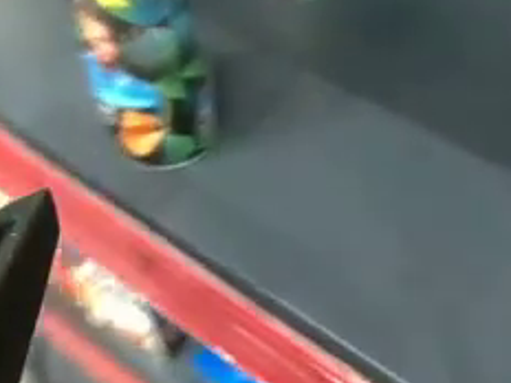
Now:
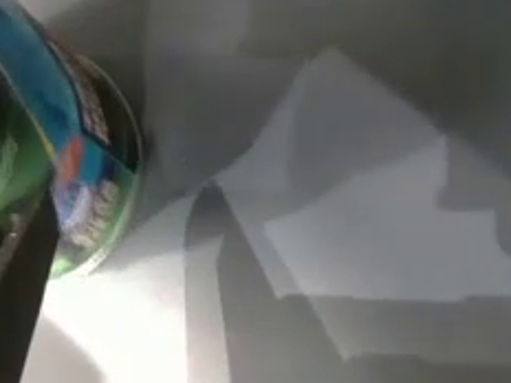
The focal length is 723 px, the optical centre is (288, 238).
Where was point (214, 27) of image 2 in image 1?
[234, 55]
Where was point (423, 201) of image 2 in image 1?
[334, 109]
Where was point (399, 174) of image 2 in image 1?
[322, 101]
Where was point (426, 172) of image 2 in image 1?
[334, 99]
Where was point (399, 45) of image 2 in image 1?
[320, 56]
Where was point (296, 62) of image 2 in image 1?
[273, 65]
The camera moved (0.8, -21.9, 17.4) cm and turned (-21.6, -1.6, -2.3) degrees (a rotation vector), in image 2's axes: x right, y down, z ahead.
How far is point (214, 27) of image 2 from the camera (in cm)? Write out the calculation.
Same point in image 1: (234, 55)
Lens distortion: small
Without the rotation = (234, 55) rotated by (21.6, 1.6, 2.3) degrees = (261, -285)
Parallax in y = -285 - 27 = -312 px
Pixels from centre = -285 - 238 = -523 px
Depth = (focal length * move down - pixels from centre * move ahead) / parallax = (723 * (-21.9) - (-523) * 17.4) / (-312) = (-15833.7 - (-9100.2)) / (-312) = -6733.5 / (-312) = 21.6 cm
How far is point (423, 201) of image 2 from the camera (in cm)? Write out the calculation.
Same point in image 1: (334, 109)
Lens distortion: small
Without the rotation = (334, 109) rotated by (21.6, 1.6, 2.3) degrees = (375, -207)
Parallax in y = -207 - 201 = -408 px
Pixels from centre = -207 - 238 = -445 px
Depth = (focal length * move down - pixels from centre * move ahead) / parallax = (723 * (-21.9) - (-445) * 17.4) / (-408) = (-15833.7 - (-7743)) / (-408) = -8090.7 / (-408) = 19.8 cm
